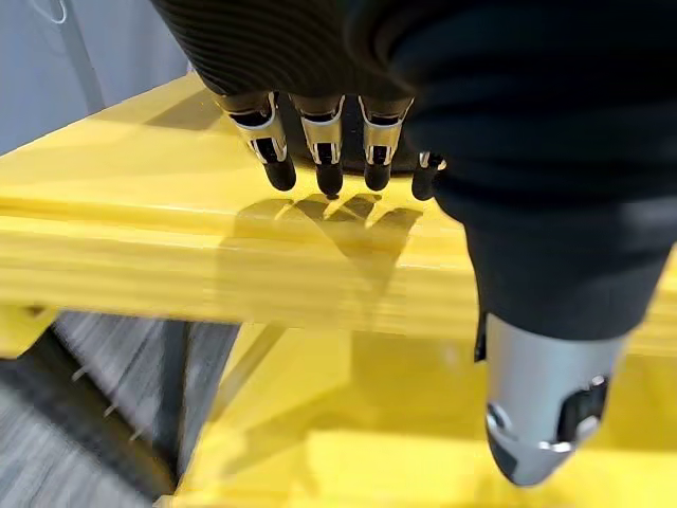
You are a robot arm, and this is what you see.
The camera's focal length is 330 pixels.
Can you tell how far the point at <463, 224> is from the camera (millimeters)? 63 millimeters.
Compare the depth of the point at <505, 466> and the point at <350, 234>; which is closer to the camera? The point at <505, 466>.
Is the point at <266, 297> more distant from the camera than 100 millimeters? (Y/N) Y.
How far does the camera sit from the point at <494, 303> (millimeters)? 65 millimeters.
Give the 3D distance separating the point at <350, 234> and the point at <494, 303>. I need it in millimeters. 85 millimeters.
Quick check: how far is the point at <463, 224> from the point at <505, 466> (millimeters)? 60 millimeters.
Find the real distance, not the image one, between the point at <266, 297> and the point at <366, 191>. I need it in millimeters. 77 millimeters.
